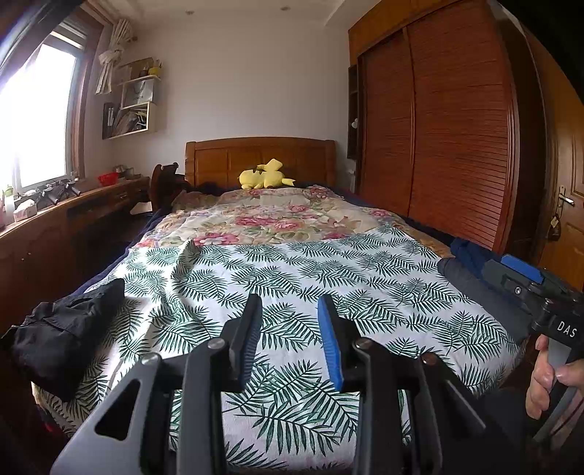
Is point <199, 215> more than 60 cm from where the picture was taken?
Yes.

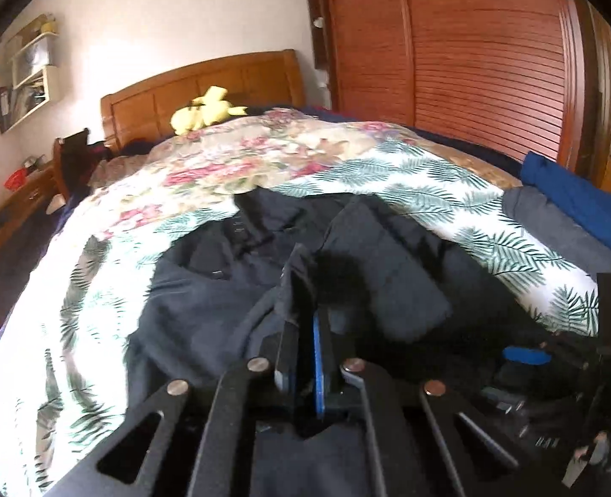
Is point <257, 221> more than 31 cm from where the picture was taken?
Yes.

